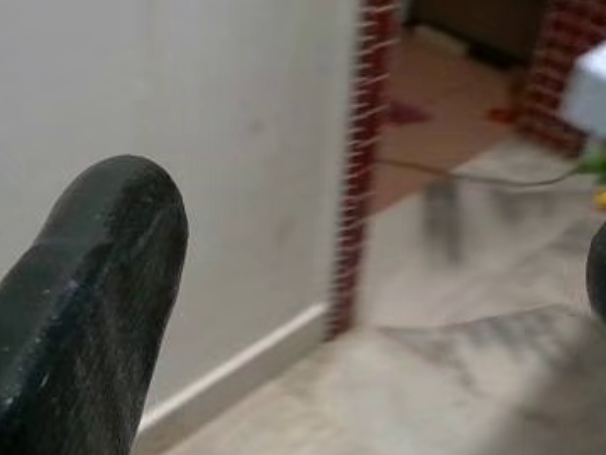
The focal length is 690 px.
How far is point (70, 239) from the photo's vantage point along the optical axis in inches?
3.09

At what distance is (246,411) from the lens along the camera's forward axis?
1108 millimetres

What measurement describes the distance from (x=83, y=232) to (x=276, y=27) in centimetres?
78.8

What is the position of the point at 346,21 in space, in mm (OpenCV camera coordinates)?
(57, -272, 897)

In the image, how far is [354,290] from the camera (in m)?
1.20

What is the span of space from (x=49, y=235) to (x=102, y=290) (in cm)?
1.2

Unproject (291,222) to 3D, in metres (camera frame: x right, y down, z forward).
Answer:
(-0.014, -0.006, 1.014)

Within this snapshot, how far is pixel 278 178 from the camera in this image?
948 mm

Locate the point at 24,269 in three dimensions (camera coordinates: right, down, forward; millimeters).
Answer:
(-29, 4, 74)

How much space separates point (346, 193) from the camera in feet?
3.44

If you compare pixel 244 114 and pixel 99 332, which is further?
pixel 244 114

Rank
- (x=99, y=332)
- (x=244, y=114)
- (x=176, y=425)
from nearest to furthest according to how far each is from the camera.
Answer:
1. (x=99, y=332)
2. (x=244, y=114)
3. (x=176, y=425)

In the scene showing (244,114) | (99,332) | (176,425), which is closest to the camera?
(99,332)

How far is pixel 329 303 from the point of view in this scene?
118.0 centimetres

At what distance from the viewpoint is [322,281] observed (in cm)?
115.5

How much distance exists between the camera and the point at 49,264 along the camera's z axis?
7.4cm

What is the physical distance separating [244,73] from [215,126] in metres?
0.07

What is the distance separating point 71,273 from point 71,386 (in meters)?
0.01

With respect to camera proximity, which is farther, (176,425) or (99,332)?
(176,425)

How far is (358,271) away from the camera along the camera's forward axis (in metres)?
1.18

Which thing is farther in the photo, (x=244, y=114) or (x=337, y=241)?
(x=337, y=241)

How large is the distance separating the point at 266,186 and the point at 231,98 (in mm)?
151

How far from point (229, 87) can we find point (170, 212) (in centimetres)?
74.8
